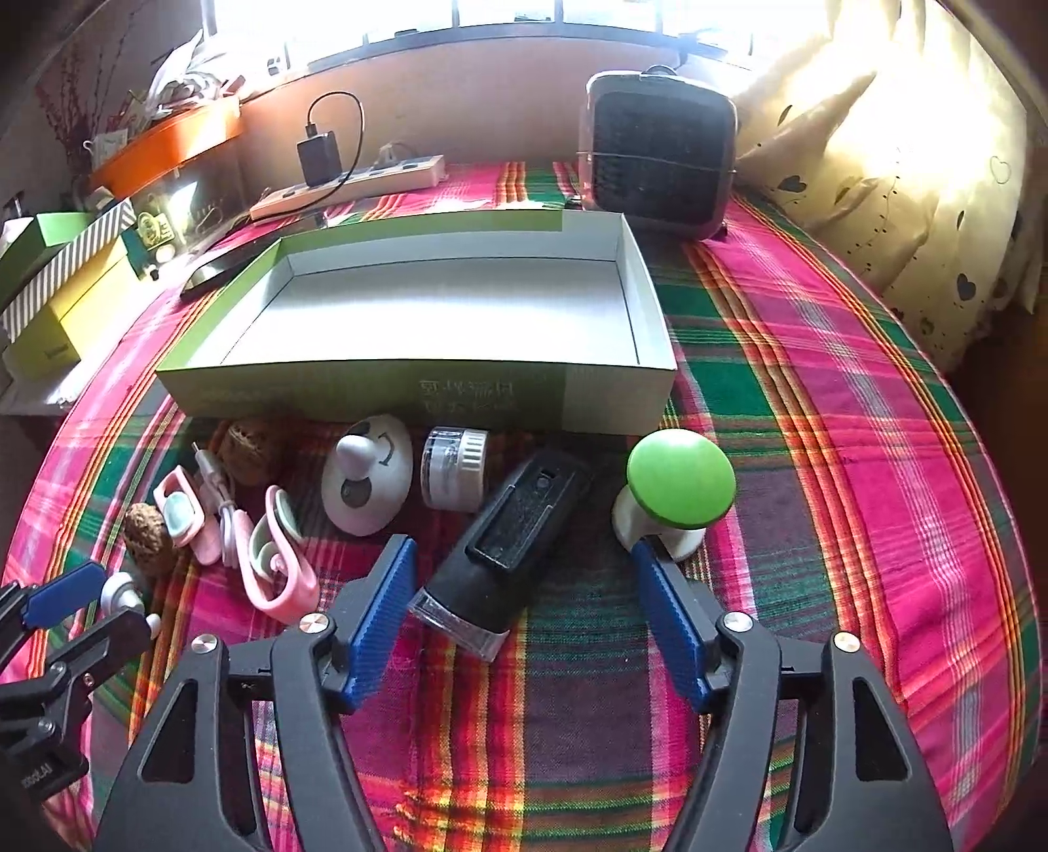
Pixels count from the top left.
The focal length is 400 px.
Query: When a scanner sweeps this picture from top to bottom, does it reach the green-capped knob later than the power strip?
Result: yes
Query: A hand sweeping in sideways from the right side of the frame would come level with which one first, the power strip or the green-capped knob?
Result: the green-capped knob
Query: Would a hand coming straight in from the left edge of the frame pass the power strip's horizontal position before reaching the green-capped knob's?
Result: yes
